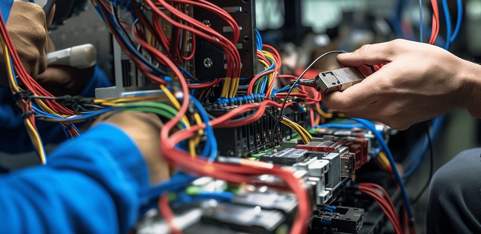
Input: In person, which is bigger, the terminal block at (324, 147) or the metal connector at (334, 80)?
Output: the metal connector
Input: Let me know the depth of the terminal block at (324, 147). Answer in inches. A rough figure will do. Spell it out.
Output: twenty-three inches
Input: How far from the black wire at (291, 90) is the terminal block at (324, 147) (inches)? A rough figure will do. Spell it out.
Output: four inches
